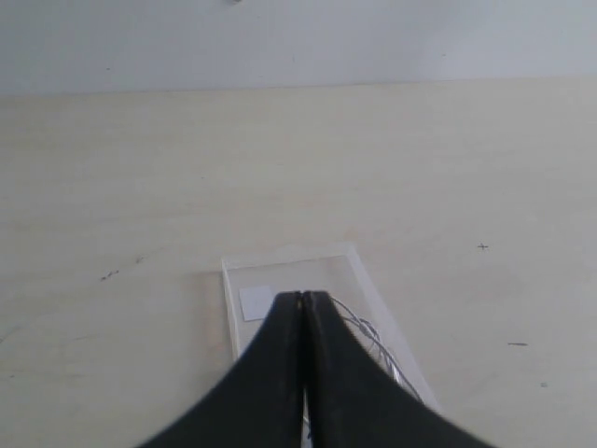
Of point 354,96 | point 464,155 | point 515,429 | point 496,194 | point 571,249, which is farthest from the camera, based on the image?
point 354,96

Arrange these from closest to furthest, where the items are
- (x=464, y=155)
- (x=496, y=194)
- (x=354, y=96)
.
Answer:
(x=496, y=194)
(x=464, y=155)
(x=354, y=96)

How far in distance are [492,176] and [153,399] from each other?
1.374 ft

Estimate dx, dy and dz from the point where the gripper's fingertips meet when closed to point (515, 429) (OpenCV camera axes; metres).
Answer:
(0.131, 0.105, 0.162)

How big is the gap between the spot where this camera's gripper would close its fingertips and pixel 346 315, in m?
0.23

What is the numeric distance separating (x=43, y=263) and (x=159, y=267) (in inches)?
3.50

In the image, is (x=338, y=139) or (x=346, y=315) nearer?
(x=346, y=315)

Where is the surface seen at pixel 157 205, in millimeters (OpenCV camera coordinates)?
(-131, 2, 432)

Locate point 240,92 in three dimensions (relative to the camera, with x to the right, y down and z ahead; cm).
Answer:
(-8.2, -15.9, 66.3)

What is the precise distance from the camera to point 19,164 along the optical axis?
47.0cm

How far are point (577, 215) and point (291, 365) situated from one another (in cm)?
48.5

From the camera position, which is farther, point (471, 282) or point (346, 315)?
point (471, 282)

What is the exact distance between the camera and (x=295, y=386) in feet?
0.26

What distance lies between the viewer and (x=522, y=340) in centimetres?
33.8

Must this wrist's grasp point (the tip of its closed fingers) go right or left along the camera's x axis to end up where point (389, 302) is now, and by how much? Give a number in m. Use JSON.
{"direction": "right", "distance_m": 0.070}

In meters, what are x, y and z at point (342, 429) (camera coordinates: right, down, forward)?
(0.006, 0.030, 0.062)

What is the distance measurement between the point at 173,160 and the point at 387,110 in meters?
0.31

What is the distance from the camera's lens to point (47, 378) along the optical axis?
0.28 metres

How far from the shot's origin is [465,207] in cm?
46.8

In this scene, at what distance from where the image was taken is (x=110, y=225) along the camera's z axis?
0.41 meters

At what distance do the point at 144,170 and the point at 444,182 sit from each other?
32.2 cm

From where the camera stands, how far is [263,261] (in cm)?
38.2

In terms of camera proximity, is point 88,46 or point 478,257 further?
point 88,46

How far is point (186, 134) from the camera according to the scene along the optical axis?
0.55m

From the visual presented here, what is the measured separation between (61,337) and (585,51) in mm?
895

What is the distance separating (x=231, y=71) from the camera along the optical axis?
65.2cm

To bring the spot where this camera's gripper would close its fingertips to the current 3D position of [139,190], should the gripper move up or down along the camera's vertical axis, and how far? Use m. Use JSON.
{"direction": "up", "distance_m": 0.044}
